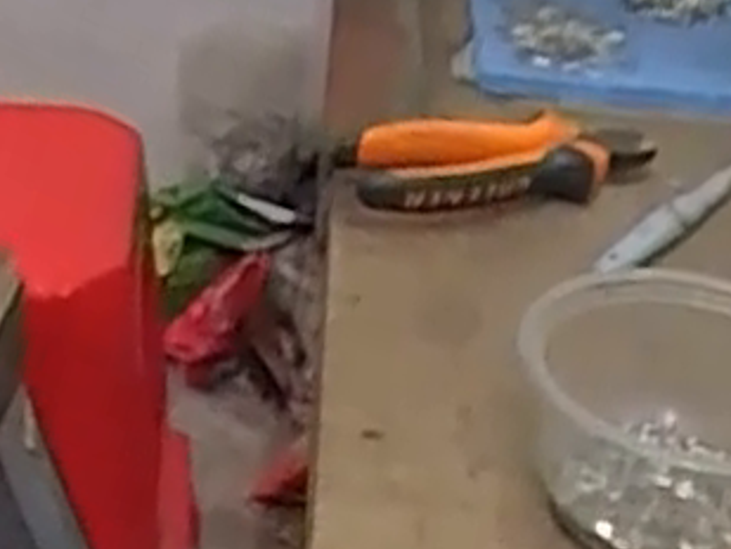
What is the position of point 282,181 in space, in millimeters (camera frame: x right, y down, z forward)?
(-85, -96, 1748)

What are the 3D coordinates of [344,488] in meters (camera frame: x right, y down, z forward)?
(-0.007, 0.074, 0.574)

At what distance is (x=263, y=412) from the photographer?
67.23 inches

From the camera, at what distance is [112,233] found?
1.184 meters

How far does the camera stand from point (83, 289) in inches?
45.93

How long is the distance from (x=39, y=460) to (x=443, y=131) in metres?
0.244

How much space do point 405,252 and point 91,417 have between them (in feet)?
1.904

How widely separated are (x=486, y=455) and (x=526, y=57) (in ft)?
1.040

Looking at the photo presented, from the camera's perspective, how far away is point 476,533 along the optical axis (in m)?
0.562

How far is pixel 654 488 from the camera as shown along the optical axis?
0.558 meters

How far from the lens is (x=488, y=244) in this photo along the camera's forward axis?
2.323ft

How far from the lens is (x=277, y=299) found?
5.619ft

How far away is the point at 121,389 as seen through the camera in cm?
126.1

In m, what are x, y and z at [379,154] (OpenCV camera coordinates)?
(0.007, -0.053, 0.749)

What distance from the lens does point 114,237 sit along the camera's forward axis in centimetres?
118.5

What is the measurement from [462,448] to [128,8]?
2.760 feet

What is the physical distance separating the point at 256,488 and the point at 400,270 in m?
0.948

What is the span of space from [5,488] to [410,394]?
256 millimetres
